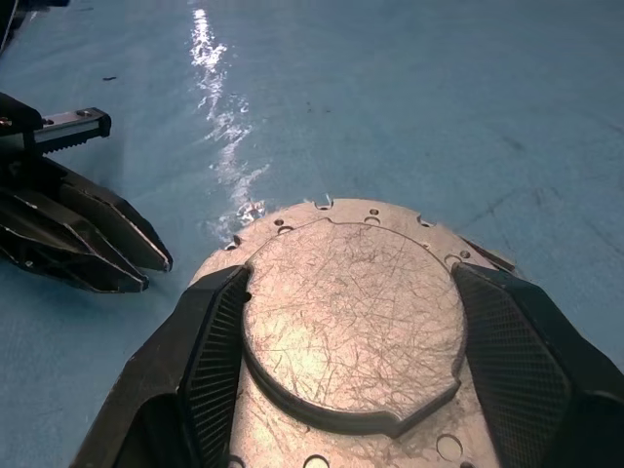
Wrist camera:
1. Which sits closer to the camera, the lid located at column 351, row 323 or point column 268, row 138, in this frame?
the lid located at column 351, row 323
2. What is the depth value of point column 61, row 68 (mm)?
~291mm
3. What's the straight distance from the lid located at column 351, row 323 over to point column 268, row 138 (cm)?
~16.3cm
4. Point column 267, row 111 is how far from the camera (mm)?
~249mm
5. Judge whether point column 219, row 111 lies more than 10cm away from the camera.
yes
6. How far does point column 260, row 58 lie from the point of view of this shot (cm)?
~29.4cm
